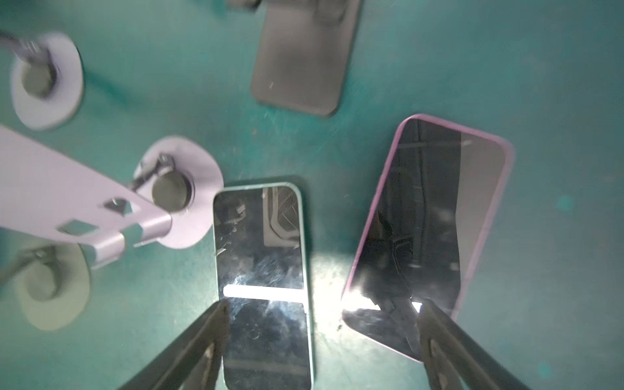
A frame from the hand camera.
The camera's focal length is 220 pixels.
**Longest side of the pink-edged phone located at (432, 209) — how long?**
Somewhere around 15.0 cm.

**Using depth, how far is the purple stand located at (182, 192) from the pink-edged phone located at (432, 209)?**
Roughly 18.9 cm.

**Which has the lower depth value, the pink-edged phone located at (432, 209) or the green-edged phone located at (263, 257)?**
the pink-edged phone

